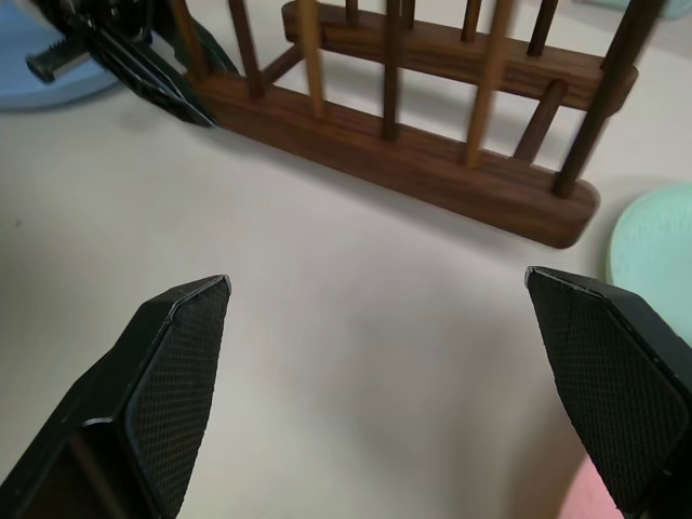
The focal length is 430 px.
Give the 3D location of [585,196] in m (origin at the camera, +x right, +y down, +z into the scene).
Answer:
(0.104, -0.027, 0.178)

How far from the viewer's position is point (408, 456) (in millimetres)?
191

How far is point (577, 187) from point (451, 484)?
0.141 metres

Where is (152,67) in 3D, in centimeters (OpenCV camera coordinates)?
(-9.9, -10.1, 22.2)

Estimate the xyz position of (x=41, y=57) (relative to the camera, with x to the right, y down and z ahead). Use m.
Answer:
(-0.148, -0.100, 0.209)

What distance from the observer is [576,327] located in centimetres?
8.1

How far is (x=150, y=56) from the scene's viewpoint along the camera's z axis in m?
0.225

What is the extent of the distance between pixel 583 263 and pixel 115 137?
12.61 inches

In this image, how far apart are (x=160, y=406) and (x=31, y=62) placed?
22.4cm

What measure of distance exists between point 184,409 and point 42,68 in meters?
0.218

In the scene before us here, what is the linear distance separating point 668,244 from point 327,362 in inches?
8.77

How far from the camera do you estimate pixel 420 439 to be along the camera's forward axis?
19.5 centimetres

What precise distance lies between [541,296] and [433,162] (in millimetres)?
112

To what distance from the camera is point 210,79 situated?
0.777 feet

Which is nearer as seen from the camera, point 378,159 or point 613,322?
point 613,322

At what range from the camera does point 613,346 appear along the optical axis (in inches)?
2.75

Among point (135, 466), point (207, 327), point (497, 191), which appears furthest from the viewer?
point (497, 191)

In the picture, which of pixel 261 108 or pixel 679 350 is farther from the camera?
pixel 261 108

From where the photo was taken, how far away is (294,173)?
285 mm

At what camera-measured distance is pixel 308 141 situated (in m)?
0.222

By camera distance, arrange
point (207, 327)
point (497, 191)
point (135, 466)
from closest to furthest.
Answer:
point (135, 466) < point (207, 327) < point (497, 191)

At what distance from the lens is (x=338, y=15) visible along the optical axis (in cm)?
28.7

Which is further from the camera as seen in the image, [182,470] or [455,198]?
[455,198]
